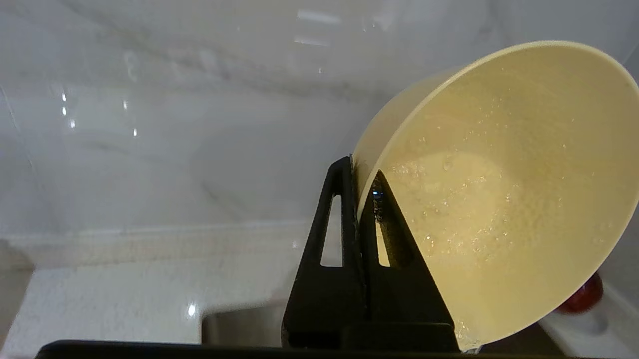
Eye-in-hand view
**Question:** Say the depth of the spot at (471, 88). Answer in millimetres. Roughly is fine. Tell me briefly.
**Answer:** It's about 149 mm away.

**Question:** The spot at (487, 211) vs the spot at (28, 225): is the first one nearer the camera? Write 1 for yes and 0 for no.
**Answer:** 1

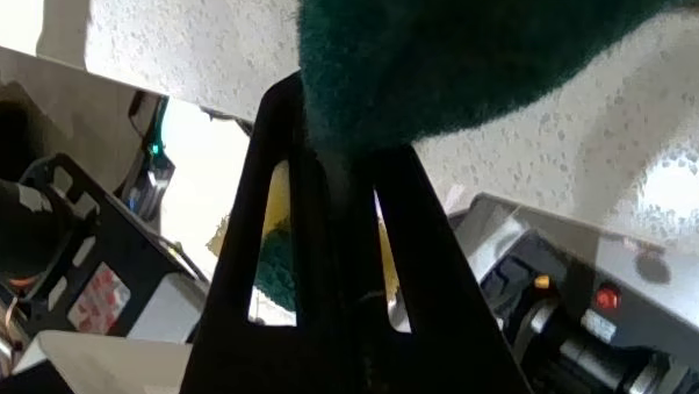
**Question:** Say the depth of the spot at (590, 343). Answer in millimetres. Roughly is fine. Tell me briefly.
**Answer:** It's about 1065 mm away.

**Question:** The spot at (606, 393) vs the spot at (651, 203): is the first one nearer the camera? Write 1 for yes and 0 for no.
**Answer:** 0

